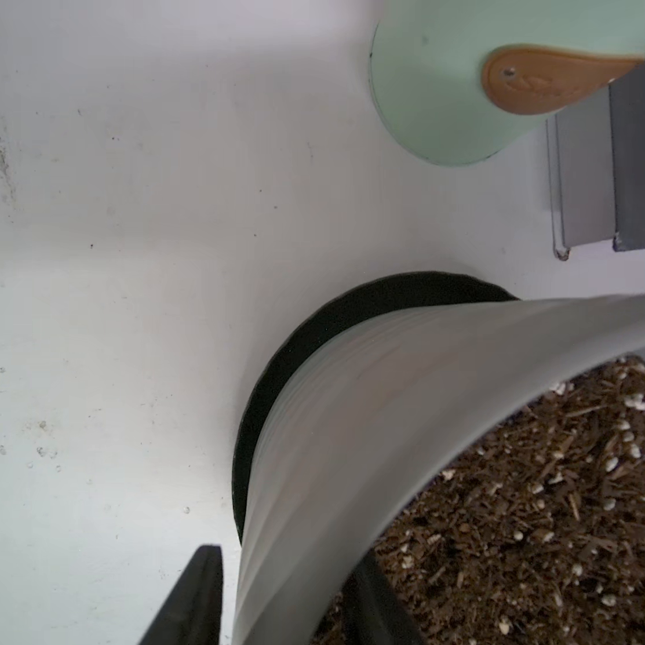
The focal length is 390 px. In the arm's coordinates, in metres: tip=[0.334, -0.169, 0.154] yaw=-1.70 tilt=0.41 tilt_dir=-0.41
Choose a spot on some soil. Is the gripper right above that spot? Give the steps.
Soil: pixel (544, 554)
Going straight down, the gripper lands at: (286, 563)
Error right in the picture ≈ 0.114 m
Error up in the picture ≈ -0.037 m (measured parallel to the ground, though from here the point appears above the landing spot)
Picture right, in the arm's axes = (cos(yaw), sin(yaw)) = (cos(-1.70), sin(-1.70)) = (-0.129, -0.992)
Picture up, in the arm's axes = (-sin(yaw), cos(yaw)) = (0.992, -0.129)
Move = error right × picture right + error up × picture up = 0.114 × (-0.129, -0.992) + (-0.037) × (0.992, -0.129) = (-0.051, -0.108) m
New position = tip + move = (0.334, -0.169) + (-0.051, -0.108) = (0.283, -0.277) m
Distance to move = √((-0.051)² + (-0.108)²) = 0.119 m
Lined up (within 0.02 m)? 0.119 ≥ 0.02, so no
